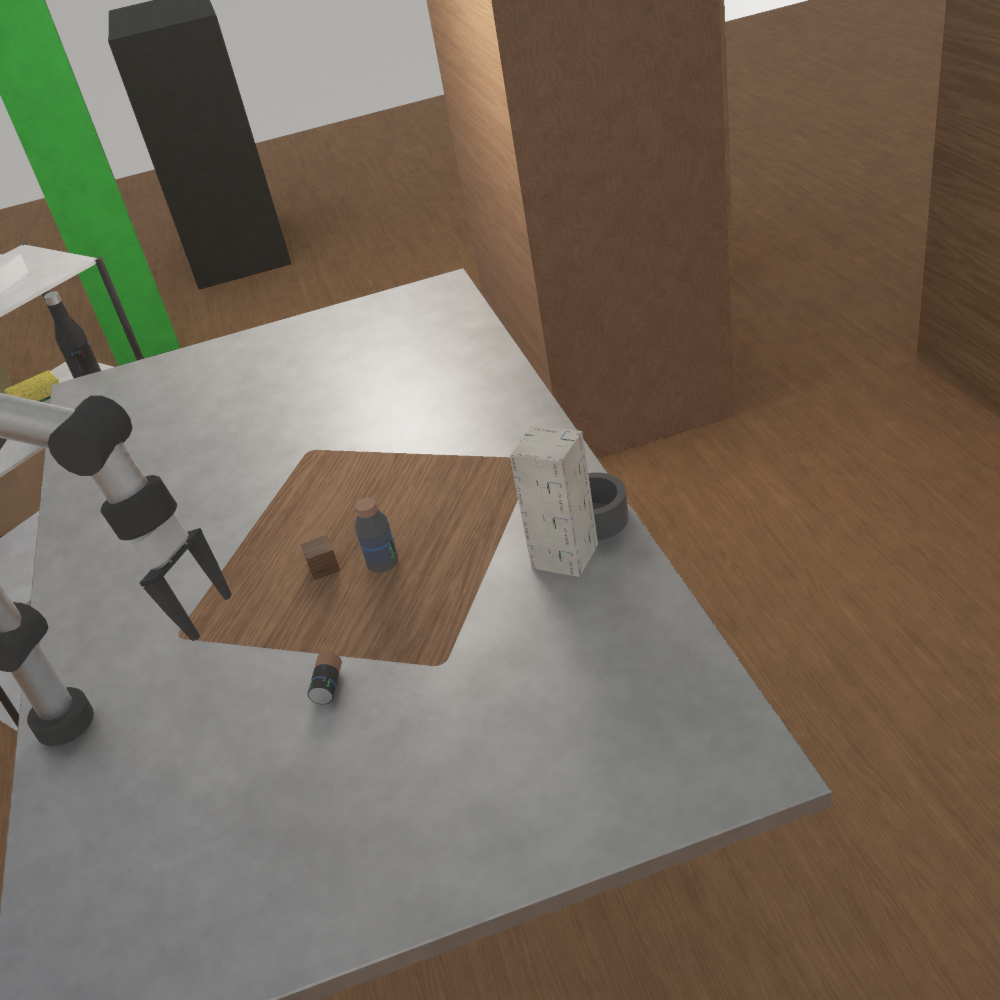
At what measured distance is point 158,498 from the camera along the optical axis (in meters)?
1.105

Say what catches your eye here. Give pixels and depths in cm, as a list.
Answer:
- block (320, 557): 153.6 cm
- bottle (375, 536): 150.3 cm

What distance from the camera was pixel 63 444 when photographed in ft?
3.486

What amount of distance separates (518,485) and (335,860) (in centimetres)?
52.0

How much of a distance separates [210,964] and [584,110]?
1.846m

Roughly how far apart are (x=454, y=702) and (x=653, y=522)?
4.415ft

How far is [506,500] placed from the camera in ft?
5.349

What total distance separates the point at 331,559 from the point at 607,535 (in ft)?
1.312

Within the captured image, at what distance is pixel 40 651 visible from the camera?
1321 millimetres

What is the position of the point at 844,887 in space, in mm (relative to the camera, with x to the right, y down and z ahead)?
(568, 639, 1758)

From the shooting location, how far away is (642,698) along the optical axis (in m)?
1.276

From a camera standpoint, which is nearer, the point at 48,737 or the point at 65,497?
the point at 48,737

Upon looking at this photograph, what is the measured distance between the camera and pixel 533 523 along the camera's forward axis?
4.718ft

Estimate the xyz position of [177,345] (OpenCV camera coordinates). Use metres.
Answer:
(-1.134, -0.543, 3.747)

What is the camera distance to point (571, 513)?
140.3 cm

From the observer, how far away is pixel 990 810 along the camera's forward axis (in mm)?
1826

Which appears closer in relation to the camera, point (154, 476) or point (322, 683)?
point (154, 476)

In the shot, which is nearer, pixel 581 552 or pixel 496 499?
pixel 581 552
